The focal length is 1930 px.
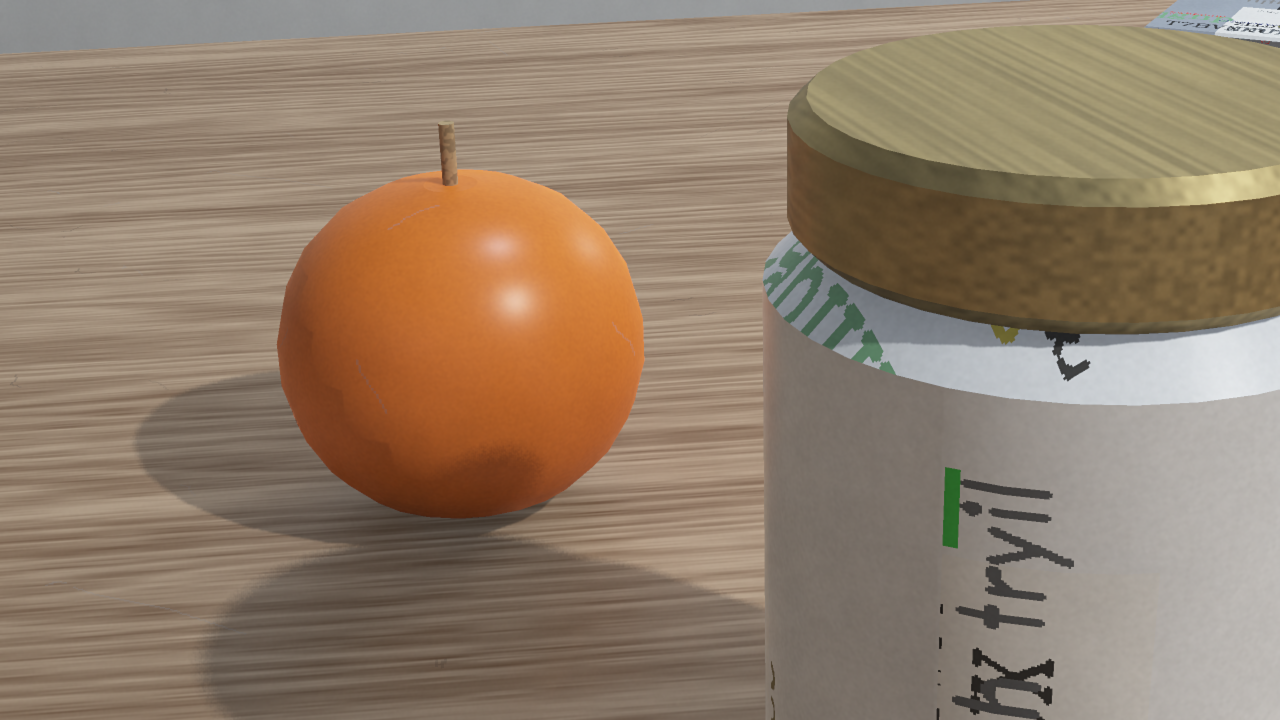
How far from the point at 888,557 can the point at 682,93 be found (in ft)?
1.25

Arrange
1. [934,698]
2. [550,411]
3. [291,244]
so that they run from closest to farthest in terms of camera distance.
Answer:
[934,698] < [550,411] < [291,244]

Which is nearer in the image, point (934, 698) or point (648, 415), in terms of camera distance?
point (934, 698)

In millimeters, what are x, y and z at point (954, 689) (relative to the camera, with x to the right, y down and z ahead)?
(31, 33, 192)

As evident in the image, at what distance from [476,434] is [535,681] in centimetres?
4.0

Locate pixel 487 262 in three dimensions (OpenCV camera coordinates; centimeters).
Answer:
(-2.3, -1.5, 29.6)

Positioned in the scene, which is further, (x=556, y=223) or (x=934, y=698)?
(x=556, y=223)

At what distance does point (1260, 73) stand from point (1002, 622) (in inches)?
2.54

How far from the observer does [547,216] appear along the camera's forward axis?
30.7cm

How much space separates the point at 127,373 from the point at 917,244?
0.24 meters

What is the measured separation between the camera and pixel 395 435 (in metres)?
0.30

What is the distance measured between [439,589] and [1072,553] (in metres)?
0.14

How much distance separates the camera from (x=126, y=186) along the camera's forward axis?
0.50 meters

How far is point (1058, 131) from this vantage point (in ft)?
0.61

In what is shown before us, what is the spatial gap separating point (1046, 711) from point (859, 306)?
4.4cm

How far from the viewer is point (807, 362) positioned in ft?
0.63

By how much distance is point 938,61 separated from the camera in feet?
0.69

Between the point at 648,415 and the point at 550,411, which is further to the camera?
the point at 648,415

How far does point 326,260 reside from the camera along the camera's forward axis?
11.96 inches

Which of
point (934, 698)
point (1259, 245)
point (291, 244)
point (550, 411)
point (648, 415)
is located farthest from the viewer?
point (291, 244)

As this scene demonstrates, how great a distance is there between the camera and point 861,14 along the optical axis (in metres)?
0.64

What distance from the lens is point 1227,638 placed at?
7.34 inches

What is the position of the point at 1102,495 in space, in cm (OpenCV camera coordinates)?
(4.3, 1.3, 17.9)
